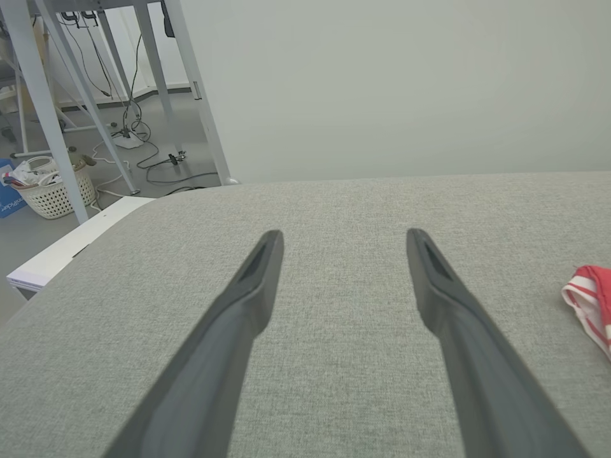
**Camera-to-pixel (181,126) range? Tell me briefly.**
Close to 1.957 meters.

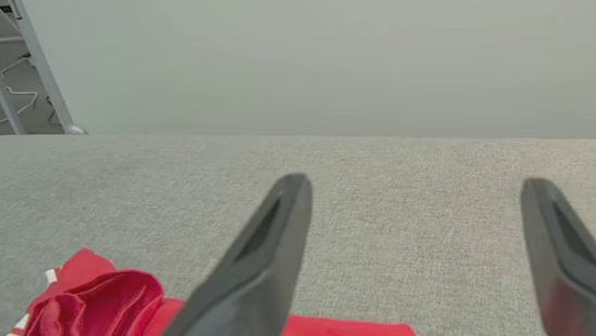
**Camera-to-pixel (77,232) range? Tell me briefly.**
Close to 0.403 meters.

